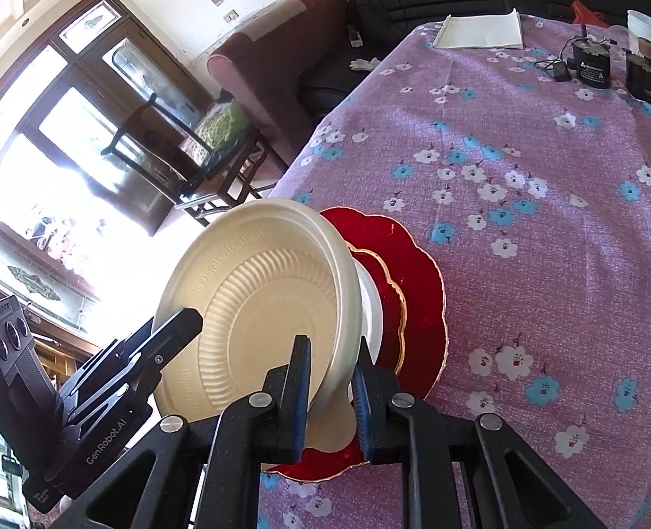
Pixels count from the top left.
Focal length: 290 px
### Depth to the spot at pixel (147, 236), please. (Unit: inches) Tell me briefly.
About 104.2 in.

### closer one? the spot at pixel (487, 221) / the spot at pixel (156, 145)
Answer in a sentence.
Pretty sure it's the spot at pixel (487, 221).

### i need the depth for the spot at pixel (316, 54)
(Unit: inches) Tell me briefly.
About 48.2 in.

### What is the distance between the camera and the spot at pixel (296, 422) (inches)? Tell me briefly.
2.8 in from the camera.

### I'm trying to tell which is farther from the camera, the spot at pixel (292, 38) or the spot at pixel (513, 102). Answer in a sentence.
The spot at pixel (292, 38) is the farther one.

### Could you tell me how far apart the spot at pixel (316, 54) and the spot at pixel (487, 221) really are (inches)? Tell me briefly.
Roughly 58.2 in in a straight line.

